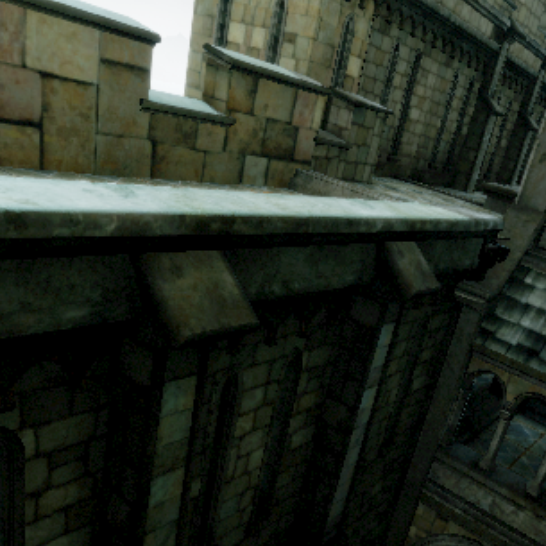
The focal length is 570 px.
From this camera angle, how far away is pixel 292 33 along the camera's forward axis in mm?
12381

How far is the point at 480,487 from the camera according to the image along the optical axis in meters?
9.68

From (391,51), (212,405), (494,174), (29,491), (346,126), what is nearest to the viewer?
(29,491)

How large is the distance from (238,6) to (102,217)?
10647 millimetres

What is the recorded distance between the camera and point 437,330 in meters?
9.50

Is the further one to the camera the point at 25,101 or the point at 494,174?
the point at 494,174

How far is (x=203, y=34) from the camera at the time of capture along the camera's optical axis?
46.2ft

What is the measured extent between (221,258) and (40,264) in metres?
1.33

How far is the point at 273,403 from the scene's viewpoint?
261 inches

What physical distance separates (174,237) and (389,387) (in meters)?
5.49

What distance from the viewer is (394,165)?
50.9ft

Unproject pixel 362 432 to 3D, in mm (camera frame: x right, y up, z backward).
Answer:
(1239, -2205, -7595)

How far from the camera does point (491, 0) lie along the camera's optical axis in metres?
15.8

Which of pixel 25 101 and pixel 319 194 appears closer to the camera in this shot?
pixel 25 101

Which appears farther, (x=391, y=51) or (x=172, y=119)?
(x=391, y=51)

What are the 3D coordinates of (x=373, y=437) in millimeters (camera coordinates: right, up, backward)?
(1662, -2732, -9069)

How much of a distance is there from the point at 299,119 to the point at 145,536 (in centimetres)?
770

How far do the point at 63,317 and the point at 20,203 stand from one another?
780 millimetres

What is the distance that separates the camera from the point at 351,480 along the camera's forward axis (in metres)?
7.88

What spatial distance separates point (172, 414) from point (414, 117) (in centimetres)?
1268

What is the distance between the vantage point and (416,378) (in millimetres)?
9535

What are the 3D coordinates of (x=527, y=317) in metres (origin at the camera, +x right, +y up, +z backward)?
(4.42, -0.76, -9.39)

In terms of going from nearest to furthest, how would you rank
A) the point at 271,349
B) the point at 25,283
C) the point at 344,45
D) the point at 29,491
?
the point at 25,283 < the point at 29,491 < the point at 271,349 < the point at 344,45
